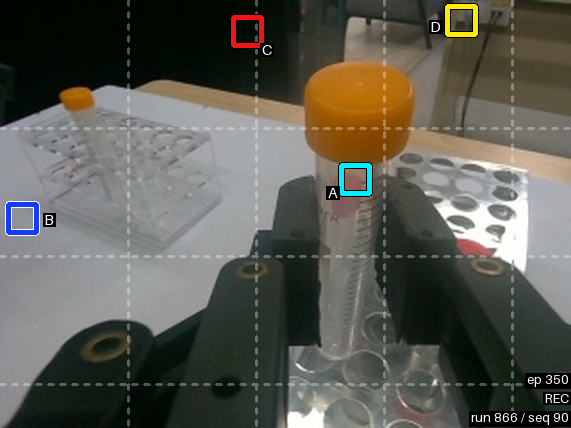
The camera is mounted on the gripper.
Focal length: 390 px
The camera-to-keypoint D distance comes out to 51.4in.
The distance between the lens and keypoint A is 3.1in.
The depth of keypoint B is 15.3in.
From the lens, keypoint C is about 56.9in away.
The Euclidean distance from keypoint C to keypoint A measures 60.2in.
